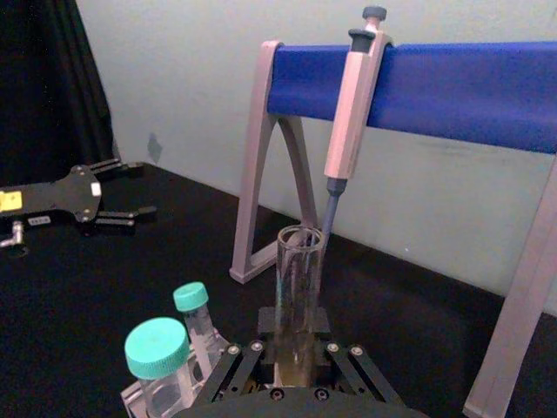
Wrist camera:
proximity winner the surface at (x=271, y=84) vs the surface at (x=525, y=319): the surface at (x=525, y=319)
depth margin the surface at (x=244, y=125) over the surface at (x=410, y=30): 22.9 centimeters
farther from viewpoint the surface at (x=464, y=398) vs the surface at (x=318, y=147): the surface at (x=318, y=147)
the surface at (x=428, y=385) distance from lens: 29.8 centimeters
the surface at (x=244, y=125) to the surface at (x=525, y=319) dist: 47.6 centimeters
straight-line distance the surface at (x=318, y=147) to the surface at (x=464, y=398): 34.6 centimeters
point-to-point distance the surface at (x=428, y=385)–the surface at (x=410, y=30): 35.2 centimeters
